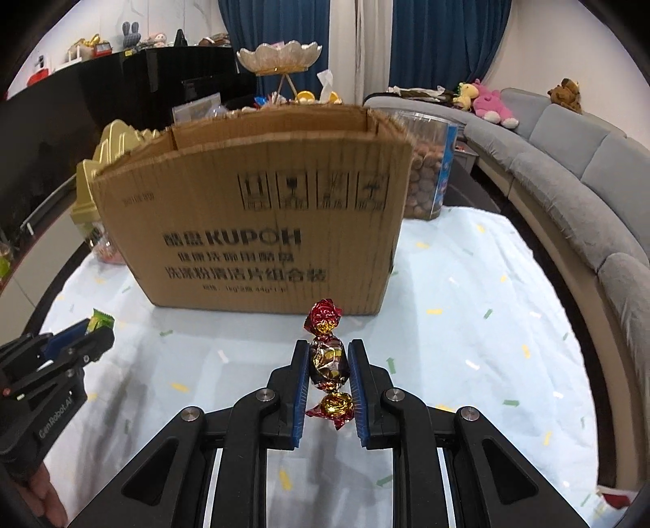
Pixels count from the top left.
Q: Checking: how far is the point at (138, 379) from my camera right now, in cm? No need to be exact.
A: Around 16 cm.
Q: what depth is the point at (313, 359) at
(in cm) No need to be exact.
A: Around 11 cm.
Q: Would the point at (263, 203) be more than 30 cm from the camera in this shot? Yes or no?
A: No.
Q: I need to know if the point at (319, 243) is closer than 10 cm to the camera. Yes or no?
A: No.
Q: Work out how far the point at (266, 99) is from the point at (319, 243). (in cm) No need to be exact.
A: Around 87 cm.
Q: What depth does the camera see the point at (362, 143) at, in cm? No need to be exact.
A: Around 11 cm.
